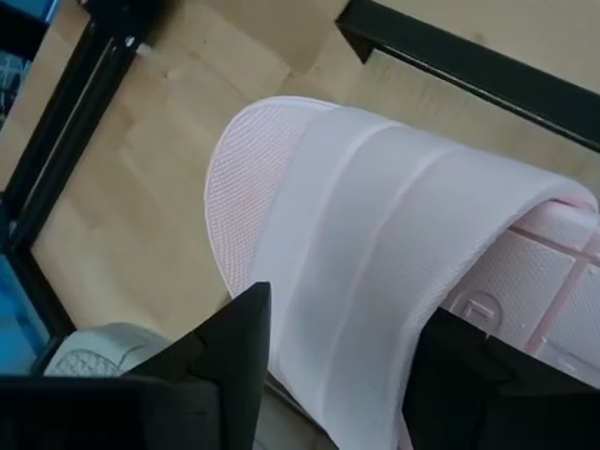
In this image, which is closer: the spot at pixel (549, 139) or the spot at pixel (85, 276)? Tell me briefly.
The spot at pixel (549, 139) is closest.
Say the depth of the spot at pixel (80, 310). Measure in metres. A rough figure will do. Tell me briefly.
About 0.48m.
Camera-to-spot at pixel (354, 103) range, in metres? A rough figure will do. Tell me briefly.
Maybe 0.34m.
